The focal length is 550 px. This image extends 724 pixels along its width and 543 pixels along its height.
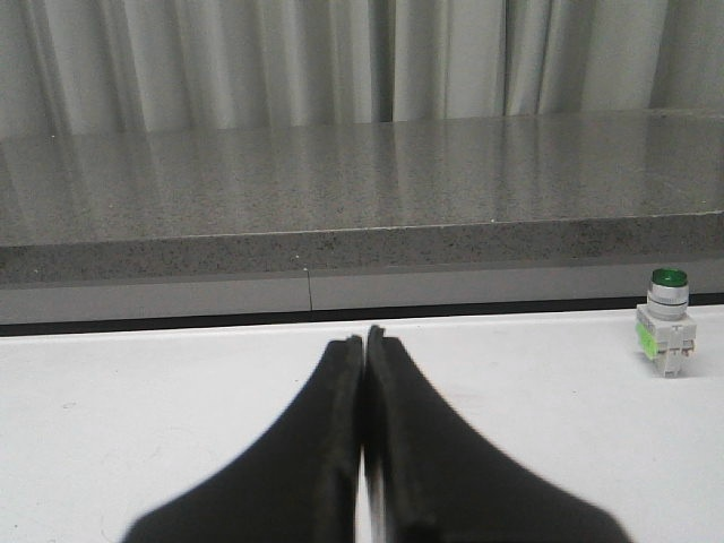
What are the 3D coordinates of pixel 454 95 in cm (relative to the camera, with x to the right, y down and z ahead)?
(17.4, -28.8, 106.2)

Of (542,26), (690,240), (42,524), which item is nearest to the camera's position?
(42,524)

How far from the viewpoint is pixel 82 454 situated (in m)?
0.395

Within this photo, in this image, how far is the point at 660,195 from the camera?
545 mm

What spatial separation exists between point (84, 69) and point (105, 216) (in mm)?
605

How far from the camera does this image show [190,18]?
1.033 m

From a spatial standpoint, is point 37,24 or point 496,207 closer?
point 496,207

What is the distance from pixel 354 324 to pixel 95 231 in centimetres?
26.9

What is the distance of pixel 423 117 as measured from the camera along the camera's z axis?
1.097m

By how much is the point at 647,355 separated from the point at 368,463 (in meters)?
0.429

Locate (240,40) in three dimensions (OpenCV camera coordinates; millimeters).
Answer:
(-226, -381, 1030)

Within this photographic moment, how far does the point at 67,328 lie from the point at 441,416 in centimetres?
57.5

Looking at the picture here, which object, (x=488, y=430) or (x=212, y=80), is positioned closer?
(x=488, y=430)

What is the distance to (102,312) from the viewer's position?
559 mm

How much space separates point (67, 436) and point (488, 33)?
907mm

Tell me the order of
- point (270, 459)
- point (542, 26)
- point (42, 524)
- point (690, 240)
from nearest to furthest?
point (270, 459) < point (42, 524) < point (690, 240) < point (542, 26)

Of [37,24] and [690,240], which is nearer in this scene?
[690,240]

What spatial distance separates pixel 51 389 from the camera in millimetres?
471

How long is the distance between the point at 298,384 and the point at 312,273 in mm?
119

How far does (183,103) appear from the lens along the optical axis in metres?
1.105

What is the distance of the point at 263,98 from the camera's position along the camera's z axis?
43.12 inches

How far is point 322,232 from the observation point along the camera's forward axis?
1.680 ft

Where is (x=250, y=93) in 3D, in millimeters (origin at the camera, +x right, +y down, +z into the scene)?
(-218, -296, 1077)
